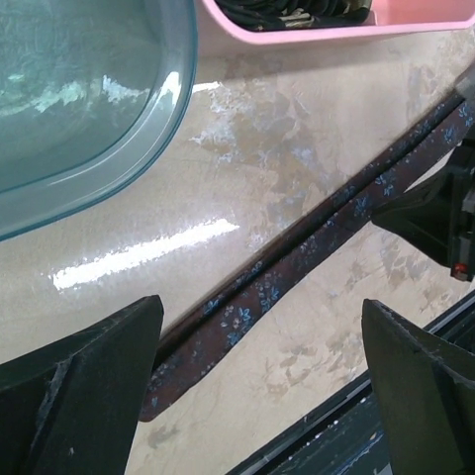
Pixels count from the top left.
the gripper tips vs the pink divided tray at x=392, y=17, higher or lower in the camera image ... Lower
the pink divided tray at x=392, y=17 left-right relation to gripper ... Right
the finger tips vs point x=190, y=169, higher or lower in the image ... Lower
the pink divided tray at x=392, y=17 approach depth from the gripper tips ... 28.6cm
